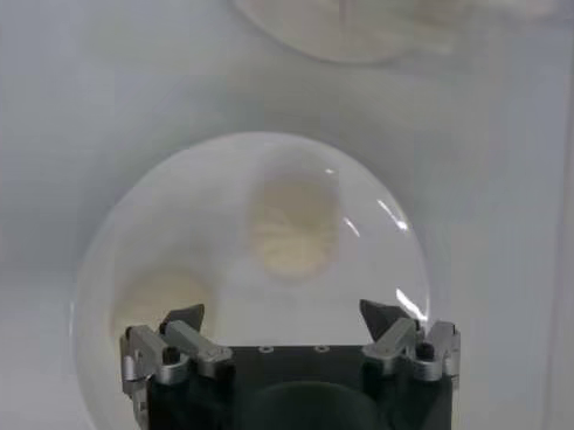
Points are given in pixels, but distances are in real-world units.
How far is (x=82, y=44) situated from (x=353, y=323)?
33.3 cm

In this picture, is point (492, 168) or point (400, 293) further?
point (492, 168)

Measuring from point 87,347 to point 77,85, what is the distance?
0.204 m

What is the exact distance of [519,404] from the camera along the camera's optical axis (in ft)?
1.415

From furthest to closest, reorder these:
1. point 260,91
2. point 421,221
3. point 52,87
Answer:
point 421,221, point 260,91, point 52,87

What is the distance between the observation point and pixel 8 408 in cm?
27.5

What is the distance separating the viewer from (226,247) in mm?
326

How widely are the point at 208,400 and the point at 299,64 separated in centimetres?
30.5

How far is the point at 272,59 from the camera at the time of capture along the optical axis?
349 mm

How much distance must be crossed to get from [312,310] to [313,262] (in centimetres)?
4.4

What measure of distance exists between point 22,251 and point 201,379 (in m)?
0.220

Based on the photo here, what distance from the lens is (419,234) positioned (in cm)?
39.1

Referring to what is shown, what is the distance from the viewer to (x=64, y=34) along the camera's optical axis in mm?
295

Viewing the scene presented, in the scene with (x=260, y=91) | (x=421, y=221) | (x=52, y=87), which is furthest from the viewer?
(x=421, y=221)

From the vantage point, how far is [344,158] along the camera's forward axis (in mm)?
341

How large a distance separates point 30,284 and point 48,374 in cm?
7.1

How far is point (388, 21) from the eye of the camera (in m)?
0.386

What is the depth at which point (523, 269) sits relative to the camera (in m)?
0.432

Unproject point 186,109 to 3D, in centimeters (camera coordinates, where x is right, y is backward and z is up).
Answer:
(-8.5, -32.3, 8.9)

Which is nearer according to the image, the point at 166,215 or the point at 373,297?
the point at 166,215

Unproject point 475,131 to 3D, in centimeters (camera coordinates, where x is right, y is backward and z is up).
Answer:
(19.8, -41.6, 8.8)

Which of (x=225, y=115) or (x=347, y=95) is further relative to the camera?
(x=347, y=95)

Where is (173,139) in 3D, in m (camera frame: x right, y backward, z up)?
(-0.095, -0.319, 0.063)
